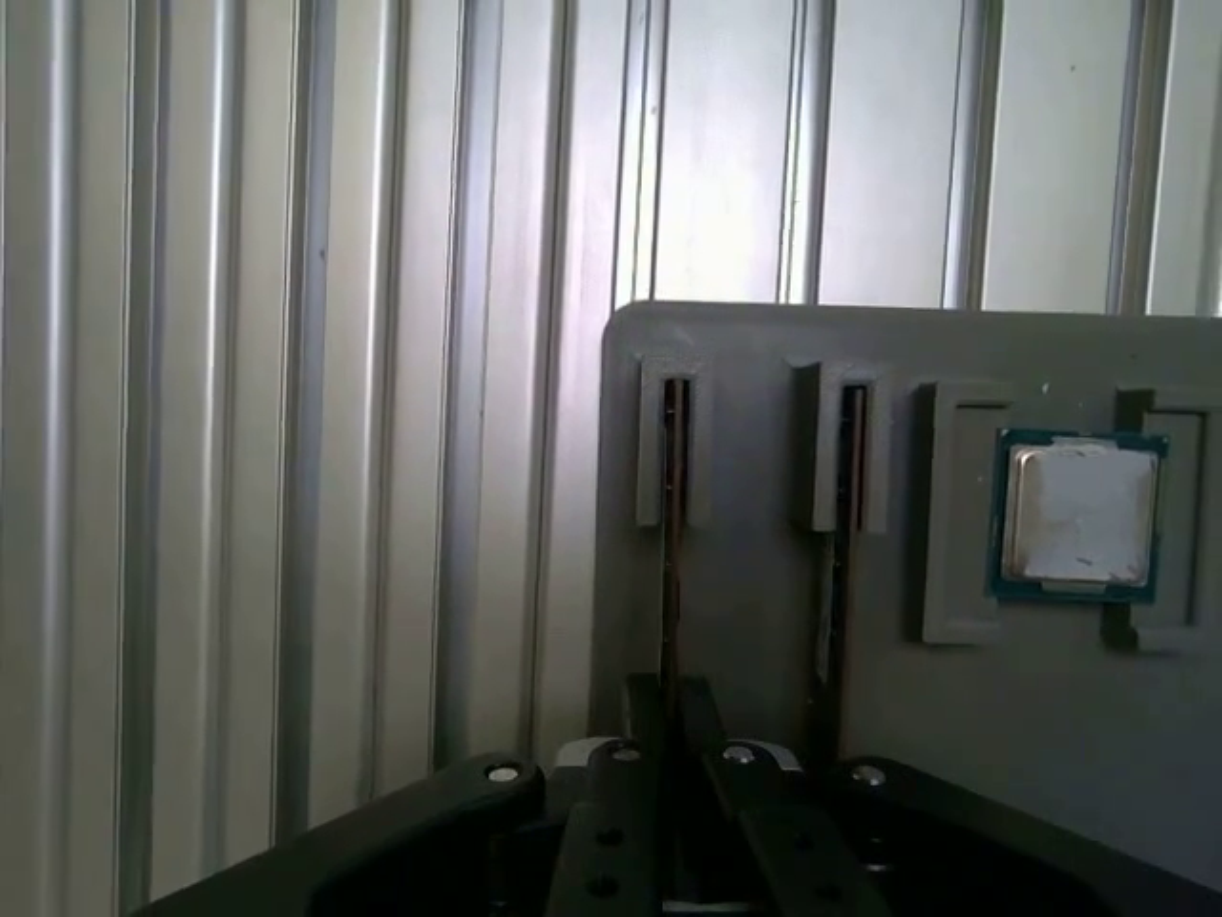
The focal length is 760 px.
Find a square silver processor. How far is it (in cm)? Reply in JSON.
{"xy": [1079, 497], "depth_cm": 16.1}
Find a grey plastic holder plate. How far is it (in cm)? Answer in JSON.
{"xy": [1075, 711], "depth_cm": 17.6}
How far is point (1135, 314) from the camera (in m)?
0.177
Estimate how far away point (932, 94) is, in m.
0.177
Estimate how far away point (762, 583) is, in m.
0.175
